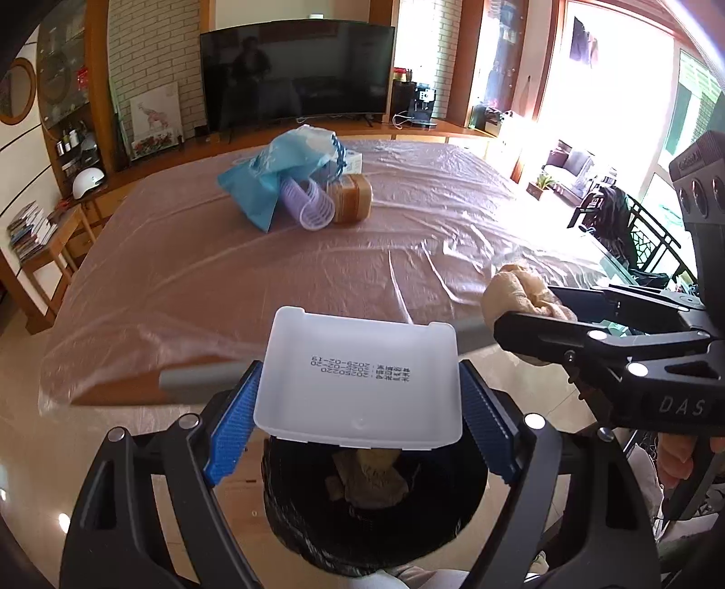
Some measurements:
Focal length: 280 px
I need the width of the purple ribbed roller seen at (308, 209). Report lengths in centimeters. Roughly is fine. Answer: 4
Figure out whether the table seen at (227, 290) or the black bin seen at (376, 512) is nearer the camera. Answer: table
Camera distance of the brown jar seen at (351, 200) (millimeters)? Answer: 253
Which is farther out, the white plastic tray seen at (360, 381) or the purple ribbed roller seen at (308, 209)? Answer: purple ribbed roller
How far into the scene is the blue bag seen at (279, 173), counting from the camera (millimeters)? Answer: 252
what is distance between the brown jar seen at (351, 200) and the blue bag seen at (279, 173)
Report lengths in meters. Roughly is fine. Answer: 0.08
